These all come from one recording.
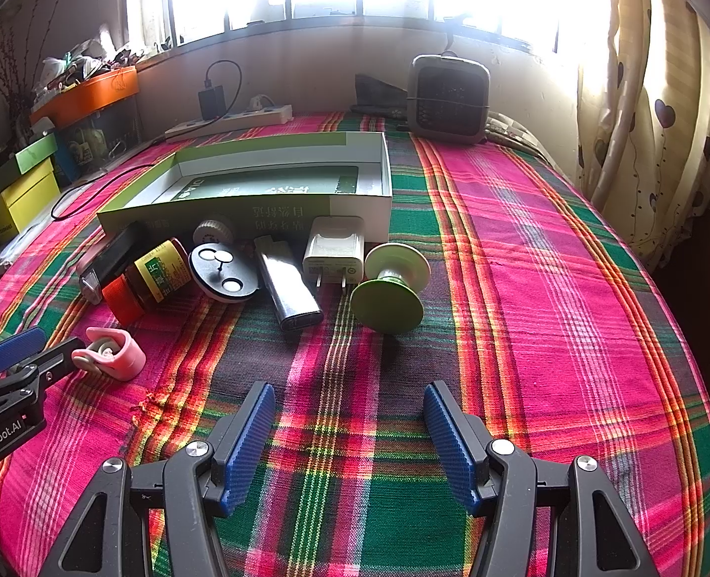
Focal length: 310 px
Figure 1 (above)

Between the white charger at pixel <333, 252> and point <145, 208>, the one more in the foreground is the white charger at pixel <333, 252>.
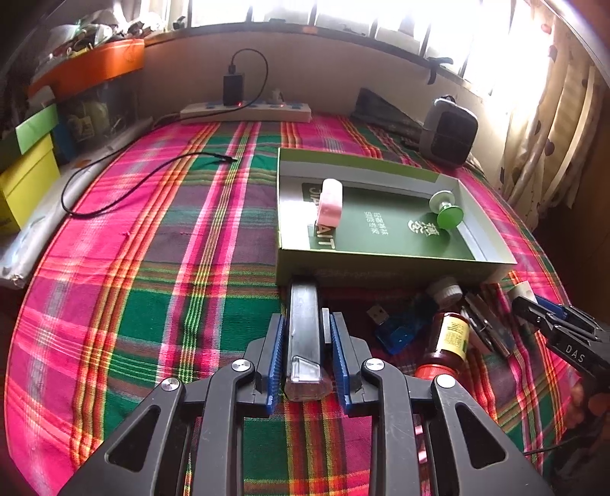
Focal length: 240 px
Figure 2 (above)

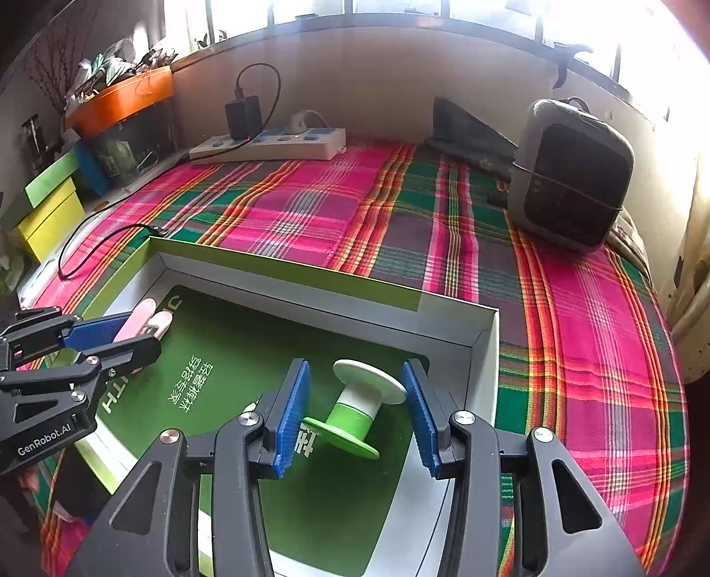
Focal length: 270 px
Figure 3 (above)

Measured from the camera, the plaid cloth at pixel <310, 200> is 24.6 cm away.
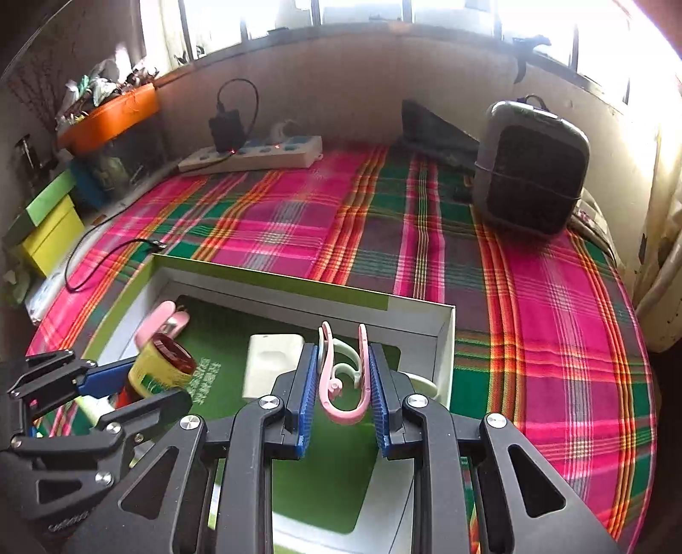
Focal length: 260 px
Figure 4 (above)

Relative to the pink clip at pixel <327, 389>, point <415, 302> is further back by 3.3 cm.
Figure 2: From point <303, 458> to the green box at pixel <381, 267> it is 12.6 cm.
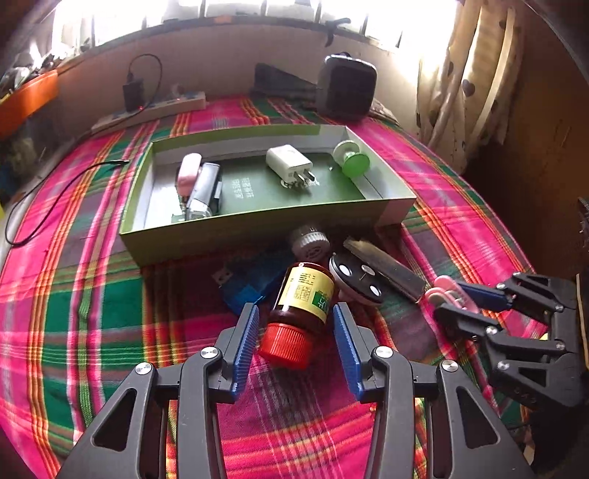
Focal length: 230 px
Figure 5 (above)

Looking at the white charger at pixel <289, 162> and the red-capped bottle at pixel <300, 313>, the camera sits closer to the red-capped bottle.
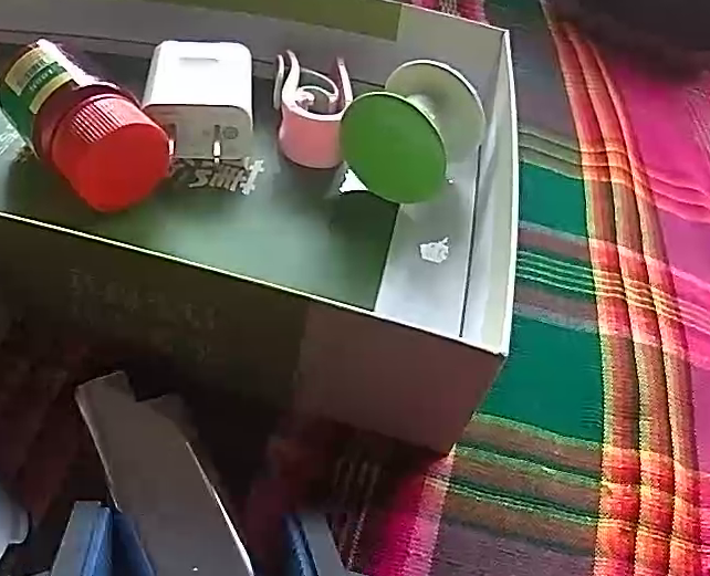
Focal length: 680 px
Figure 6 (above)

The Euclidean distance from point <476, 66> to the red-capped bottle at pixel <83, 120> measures 13.8 cm.
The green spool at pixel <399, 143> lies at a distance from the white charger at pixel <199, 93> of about 5.9 cm.
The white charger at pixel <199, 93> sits 18.9 cm from the camera.
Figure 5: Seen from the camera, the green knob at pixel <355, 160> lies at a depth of 22.6 cm.
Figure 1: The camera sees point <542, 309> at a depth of 16.0 cm.
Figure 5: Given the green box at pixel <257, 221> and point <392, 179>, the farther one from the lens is point <392, 179>.
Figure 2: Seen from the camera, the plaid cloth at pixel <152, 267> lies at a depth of 15.2 cm.
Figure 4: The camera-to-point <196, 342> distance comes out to 17.0 cm.
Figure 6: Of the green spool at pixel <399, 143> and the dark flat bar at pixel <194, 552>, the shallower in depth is the dark flat bar.
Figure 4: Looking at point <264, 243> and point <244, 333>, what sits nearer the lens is point <244, 333>.
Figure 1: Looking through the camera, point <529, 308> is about 16.0 cm away.
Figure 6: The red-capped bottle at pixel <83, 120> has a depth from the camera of 15.9 cm.
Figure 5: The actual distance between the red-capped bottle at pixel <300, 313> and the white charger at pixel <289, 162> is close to 15.3 cm.
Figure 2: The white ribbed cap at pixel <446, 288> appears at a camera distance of 14.8 cm.
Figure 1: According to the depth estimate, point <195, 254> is 15.5 cm from the camera.
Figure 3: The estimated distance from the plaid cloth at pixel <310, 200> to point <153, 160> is 46.0 cm.
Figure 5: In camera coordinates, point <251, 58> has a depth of 38.4 cm.
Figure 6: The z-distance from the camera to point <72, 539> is 9.5 cm.
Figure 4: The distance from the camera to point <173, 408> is 10.3 cm.
